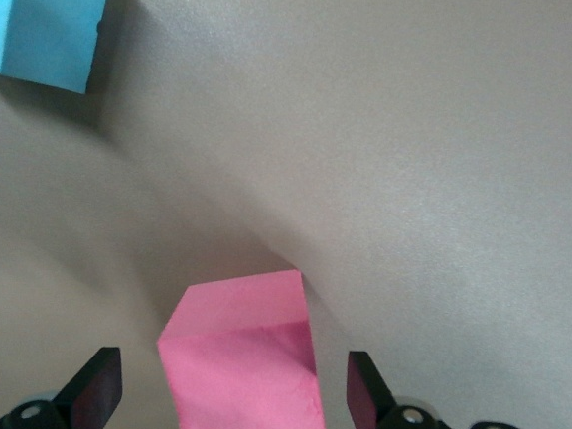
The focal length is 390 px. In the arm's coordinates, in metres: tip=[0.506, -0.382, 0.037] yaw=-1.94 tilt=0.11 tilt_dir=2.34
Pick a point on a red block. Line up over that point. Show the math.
Red block: pixel (247, 374)
Spot straight below the gripper: (235, 370)
Offset right in the image ≈ 0.007 m
Offset up in the image ≈ 0.008 m
Image right, in the arm's axes = (cos(yaw), sin(yaw)) = (cos(-1.94), sin(-1.94)) = (-0.361, -0.933)
Image up, in the arm's axes = (-sin(yaw), cos(yaw)) = (0.933, -0.361)
Move = offset right × image right + offset up × image up = 0.007 × (-0.361, -0.933) + 0.008 × (0.933, -0.361) = (0.005, -0.009) m
Goal = tip + move = (0.506, -0.382) + (0.005, -0.009) = (0.511, -0.391) m
Distance to move = √(0.005² + (-0.009)²) = 0.010 m
Lined up before the move (within 0.02 m)? 0.010 < 0.02, so yes
